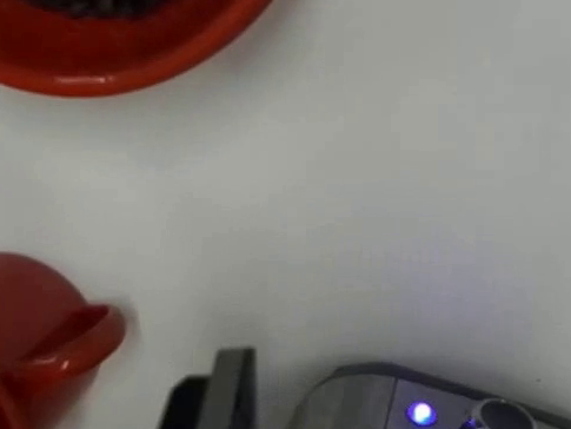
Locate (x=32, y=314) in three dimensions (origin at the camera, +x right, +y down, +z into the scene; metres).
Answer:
(-0.098, 0.039, 0.339)

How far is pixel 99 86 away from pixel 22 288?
0.120 metres

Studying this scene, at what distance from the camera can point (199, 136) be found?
1.089 ft

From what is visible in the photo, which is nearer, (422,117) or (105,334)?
(422,117)

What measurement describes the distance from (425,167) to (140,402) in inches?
6.64

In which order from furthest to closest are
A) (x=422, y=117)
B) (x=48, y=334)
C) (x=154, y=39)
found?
(x=48, y=334)
(x=422, y=117)
(x=154, y=39)

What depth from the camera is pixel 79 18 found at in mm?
307

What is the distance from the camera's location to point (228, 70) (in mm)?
321

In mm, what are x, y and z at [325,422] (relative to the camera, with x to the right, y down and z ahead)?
(14, 74, 300)

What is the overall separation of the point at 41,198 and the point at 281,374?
0.122 meters

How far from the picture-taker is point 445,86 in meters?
0.303

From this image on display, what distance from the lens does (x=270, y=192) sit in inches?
13.07

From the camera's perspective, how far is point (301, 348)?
351mm

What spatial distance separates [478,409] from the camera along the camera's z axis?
0.290 m

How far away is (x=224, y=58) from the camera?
1.050ft

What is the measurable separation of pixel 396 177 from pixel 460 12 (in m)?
0.061

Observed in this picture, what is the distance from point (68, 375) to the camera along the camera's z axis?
32.0 centimetres

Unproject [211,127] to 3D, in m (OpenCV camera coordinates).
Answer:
(-0.028, -0.032, 0.330)

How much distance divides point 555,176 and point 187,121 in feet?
0.448

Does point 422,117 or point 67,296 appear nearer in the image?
point 422,117

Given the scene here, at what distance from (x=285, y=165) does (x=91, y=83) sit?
8.7cm

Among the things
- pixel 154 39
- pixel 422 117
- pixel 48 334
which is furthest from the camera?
pixel 48 334

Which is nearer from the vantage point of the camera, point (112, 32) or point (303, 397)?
point (112, 32)
